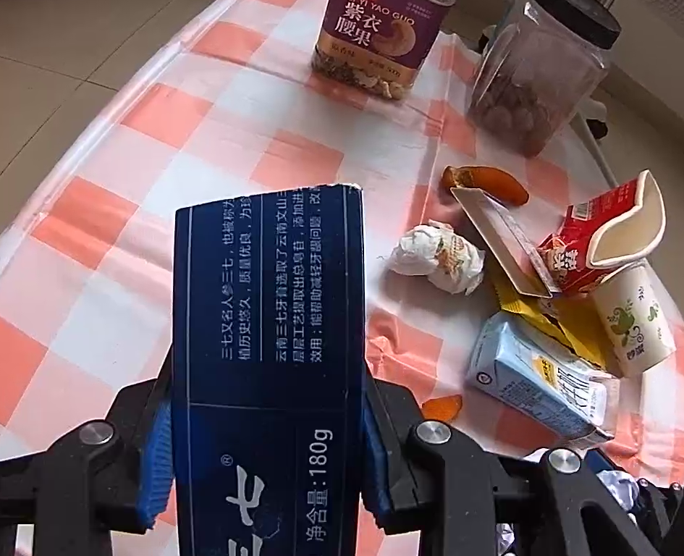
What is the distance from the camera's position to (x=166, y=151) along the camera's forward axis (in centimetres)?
29.6

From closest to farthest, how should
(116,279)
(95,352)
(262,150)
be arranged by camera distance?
(95,352), (116,279), (262,150)

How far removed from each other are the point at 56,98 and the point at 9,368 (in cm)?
61.7

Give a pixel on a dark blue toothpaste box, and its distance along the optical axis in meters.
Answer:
(275, 398), 0.093 meters

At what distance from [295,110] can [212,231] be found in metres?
0.280

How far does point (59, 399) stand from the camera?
0.679 feet

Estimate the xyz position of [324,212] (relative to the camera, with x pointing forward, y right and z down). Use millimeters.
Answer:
(96, -4, -14)

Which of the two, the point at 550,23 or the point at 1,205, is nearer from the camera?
the point at 550,23

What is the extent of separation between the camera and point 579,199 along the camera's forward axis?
40.2 cm

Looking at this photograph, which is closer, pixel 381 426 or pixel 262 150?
pixel 381 426

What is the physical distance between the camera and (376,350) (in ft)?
0.908

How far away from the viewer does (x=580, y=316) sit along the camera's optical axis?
0.329 m

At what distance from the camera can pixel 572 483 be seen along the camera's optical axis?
69 mm

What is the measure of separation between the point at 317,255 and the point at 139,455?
55mm

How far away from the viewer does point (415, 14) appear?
297 mm

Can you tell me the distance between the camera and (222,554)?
3.47 inches

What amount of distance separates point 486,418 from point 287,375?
0.743ft

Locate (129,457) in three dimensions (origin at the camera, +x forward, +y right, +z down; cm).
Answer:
(7.4, -3.9, 3.5)
